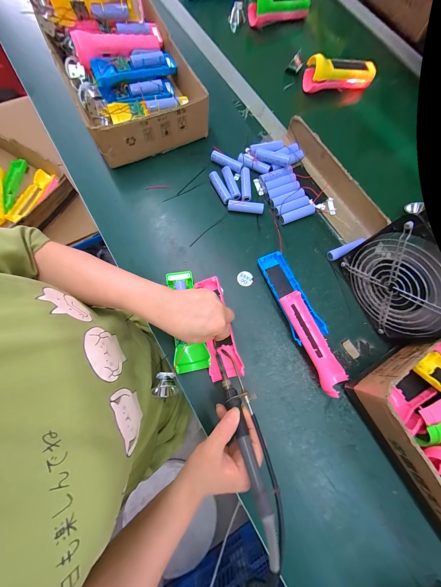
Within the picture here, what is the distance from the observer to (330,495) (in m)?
0.29

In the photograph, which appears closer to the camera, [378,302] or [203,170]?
[378,302]

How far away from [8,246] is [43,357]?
0.14m

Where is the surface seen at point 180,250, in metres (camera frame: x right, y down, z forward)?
(-0.071, -0.076, 0.377)

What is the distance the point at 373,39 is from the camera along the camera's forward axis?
624mm

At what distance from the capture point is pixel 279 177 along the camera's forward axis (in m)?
0.40

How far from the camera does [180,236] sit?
38.4cm

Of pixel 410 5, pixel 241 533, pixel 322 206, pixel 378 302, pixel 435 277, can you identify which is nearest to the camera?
pixel 435 277

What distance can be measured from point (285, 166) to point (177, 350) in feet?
1.27

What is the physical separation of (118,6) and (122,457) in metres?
0.71

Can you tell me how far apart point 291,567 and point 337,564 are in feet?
0.20

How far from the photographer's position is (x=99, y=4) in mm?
378

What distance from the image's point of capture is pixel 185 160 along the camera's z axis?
0.43 meters

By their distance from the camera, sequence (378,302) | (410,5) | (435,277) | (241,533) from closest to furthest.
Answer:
1. (435,277)
2. (378,302)
3. (410,5)
4. (241,533)

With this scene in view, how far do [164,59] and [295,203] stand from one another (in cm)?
39.5

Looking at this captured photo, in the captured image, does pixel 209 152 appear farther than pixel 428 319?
Yes

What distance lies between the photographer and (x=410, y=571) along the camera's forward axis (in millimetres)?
277

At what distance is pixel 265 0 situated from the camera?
48.7cm

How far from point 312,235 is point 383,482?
0.39m

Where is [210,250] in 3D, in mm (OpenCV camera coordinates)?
(-17, -77, 378)

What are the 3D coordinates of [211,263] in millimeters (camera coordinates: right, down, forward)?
(-16, -53, 372)

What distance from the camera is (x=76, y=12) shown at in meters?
0.37

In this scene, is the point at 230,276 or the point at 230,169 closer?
the point at 230,276
